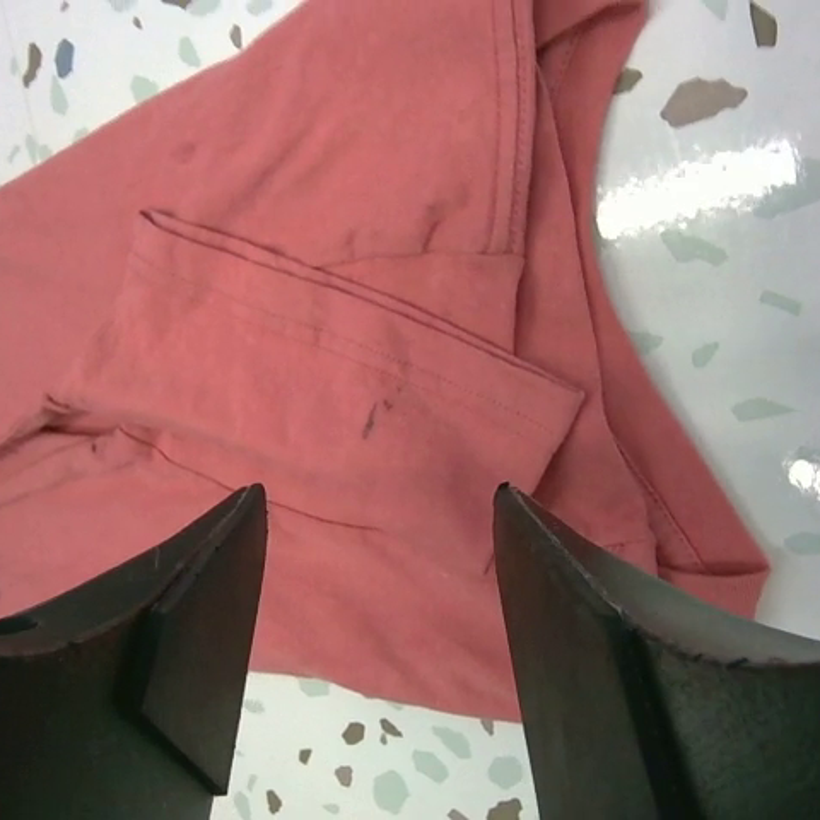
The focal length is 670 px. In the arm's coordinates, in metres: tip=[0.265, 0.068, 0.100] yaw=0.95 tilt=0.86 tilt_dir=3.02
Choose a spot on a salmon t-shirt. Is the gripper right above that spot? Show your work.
Salmon t-shirt: pixel (311, 281)
Spot straight below the gripper: (500, 444)
Error right in the picture ≈ -0.076 m
Error up in the picture ≈ 0.055 m
Picture right, in the arm's axes = (cos(yaw), sin(yaw)) = (cos(0.95), sin(0.95)) = (0.582, 0.813)
Picture up, in the arm's axes = (-sin(yaw), cos(yaw)) = (-0.813, 0.582)
Move = error right × picture right + error up × picture up = -0.076 × (0.582, 0.813) + 0.055 × (-0.813, 0.582) = (-0.089, -0.030) m
Goal = tip + move = (0.265, 0.068) + (-0.089, -0.030) = (0.176, 0.038) m
Length of the move = √((-0.089)² + (-0.030)²) = 0.094 m
Lined up (within 0.02 m)? 0.094 ≥ 0.02, so no
